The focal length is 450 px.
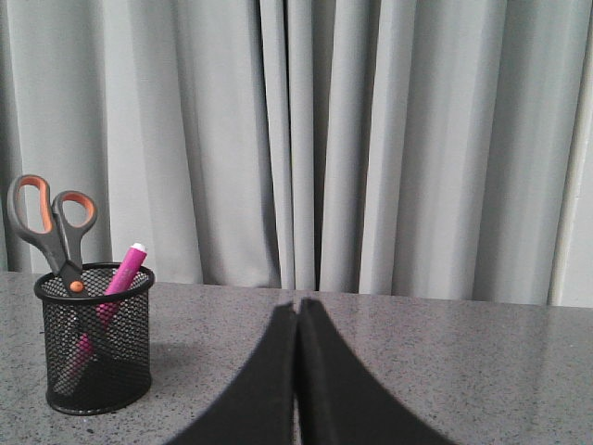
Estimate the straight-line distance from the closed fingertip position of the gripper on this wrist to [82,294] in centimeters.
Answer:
33.0

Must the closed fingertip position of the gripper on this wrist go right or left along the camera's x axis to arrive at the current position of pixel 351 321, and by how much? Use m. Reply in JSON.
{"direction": "right", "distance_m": 0.062}

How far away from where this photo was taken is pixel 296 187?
0.64m

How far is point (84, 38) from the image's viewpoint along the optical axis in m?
0.63

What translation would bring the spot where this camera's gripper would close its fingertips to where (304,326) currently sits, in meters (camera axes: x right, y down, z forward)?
(0.000, -0.008, -0.021)

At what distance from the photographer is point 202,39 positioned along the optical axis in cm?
63.3

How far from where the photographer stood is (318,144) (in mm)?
647

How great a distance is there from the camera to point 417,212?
65.9 centimetres

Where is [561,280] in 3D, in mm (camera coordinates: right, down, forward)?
(362, 93, 633)

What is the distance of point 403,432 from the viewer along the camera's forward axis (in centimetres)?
6.2

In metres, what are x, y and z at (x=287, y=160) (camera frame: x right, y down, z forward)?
(-0.017, -0.073, 0.634)

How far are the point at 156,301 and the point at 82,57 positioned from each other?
352 mm

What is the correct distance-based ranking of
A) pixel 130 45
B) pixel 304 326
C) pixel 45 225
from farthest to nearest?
pixel 130 45 → pixel 45 225 → pixel 304 326

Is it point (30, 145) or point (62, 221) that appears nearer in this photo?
point (62, 221)

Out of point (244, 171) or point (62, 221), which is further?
point (244, 171)

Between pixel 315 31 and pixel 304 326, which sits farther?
pixel 315 31

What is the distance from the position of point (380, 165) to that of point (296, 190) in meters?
0.12

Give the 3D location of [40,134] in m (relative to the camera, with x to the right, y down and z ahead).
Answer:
(-0.355, -0.107, 0.626)

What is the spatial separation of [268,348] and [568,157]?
644mm

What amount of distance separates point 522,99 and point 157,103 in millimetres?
490

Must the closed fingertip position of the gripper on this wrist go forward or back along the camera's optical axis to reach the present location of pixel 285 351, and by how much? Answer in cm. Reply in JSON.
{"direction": "back", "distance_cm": 3.1}

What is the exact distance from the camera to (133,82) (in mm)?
594

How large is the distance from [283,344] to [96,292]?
1.246 ft

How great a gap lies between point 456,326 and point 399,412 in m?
0.52

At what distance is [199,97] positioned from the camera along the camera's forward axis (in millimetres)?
650

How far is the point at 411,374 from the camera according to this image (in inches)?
17.21

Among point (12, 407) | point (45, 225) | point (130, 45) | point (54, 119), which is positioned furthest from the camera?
point (54, 119)
